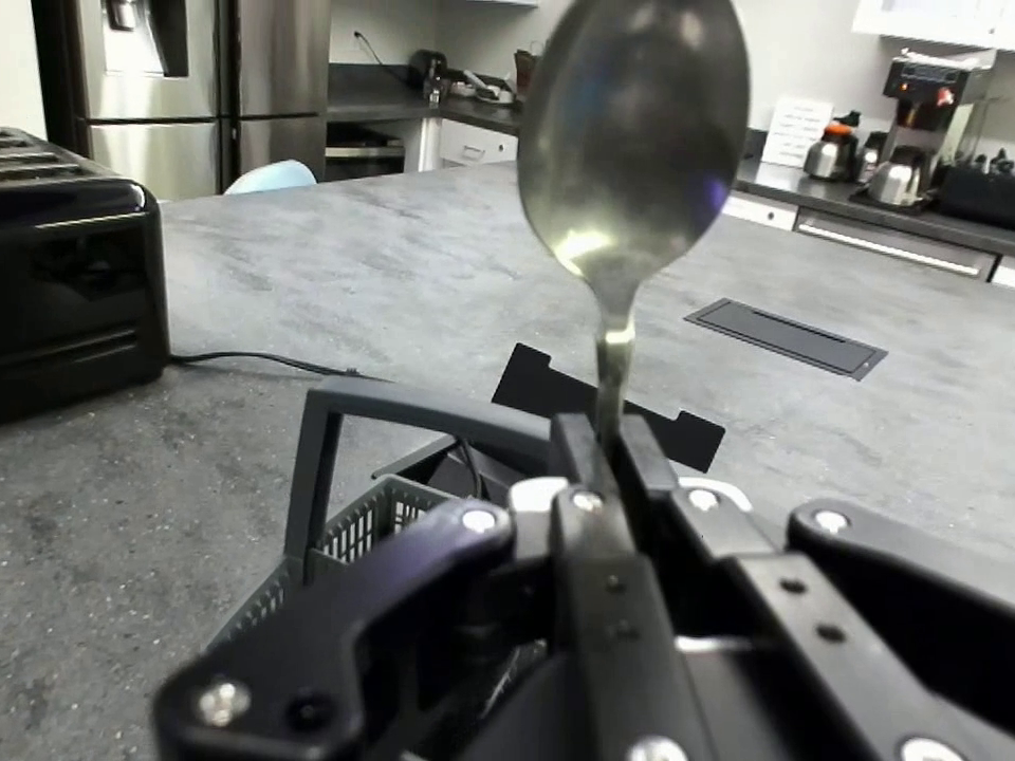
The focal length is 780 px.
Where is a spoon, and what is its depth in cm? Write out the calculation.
Position in the image: (640, 91)
Endpoints: (520, 186), (701, 235)
Size in pixels = sqrt((701 - 520)^2 + (235 - 186)^2) = 188 px
Real size: about 3.5 cm
Depth = focal length * real size / size in pixels = 780 * 3.5 / 188 = 14.5 cm
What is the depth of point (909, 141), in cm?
254.0
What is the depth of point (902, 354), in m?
1.013
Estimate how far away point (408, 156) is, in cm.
383.7
